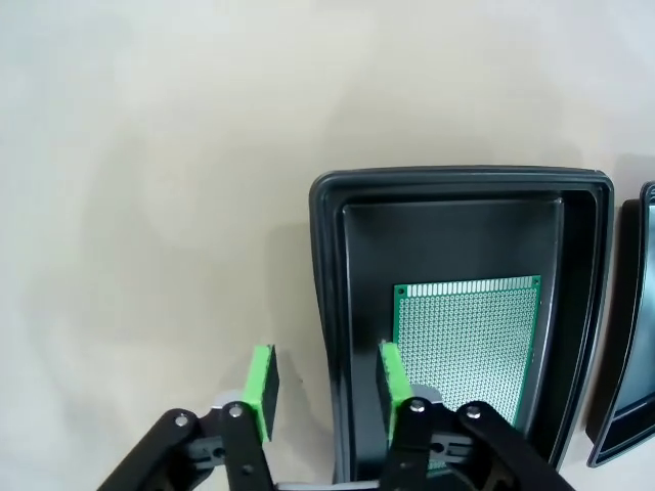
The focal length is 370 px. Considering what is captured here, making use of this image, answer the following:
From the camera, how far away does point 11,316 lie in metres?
0.16

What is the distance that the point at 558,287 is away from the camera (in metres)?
0.17

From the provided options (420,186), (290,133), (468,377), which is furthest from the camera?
(468,377)

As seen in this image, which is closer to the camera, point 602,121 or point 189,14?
point 189,14

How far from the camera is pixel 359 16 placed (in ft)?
0.48

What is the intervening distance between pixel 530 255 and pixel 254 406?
0.15 meters

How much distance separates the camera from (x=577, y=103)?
0.16 m

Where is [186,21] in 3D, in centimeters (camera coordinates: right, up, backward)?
(-6.6, 10.6, -14.0)

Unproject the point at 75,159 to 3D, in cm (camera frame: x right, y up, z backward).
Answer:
(-12.4, 4.5, -14.8)

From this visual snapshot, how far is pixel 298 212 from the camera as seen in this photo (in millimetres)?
160

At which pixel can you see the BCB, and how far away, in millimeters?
(466, 343), 176 millimeters

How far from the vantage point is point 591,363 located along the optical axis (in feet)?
0.50

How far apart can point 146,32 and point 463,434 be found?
0.21 metres

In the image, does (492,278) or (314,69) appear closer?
(314,69)

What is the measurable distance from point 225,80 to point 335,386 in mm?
139

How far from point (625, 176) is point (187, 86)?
0.24 metres

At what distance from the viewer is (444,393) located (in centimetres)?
18.1

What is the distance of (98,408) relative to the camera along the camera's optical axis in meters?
0.17
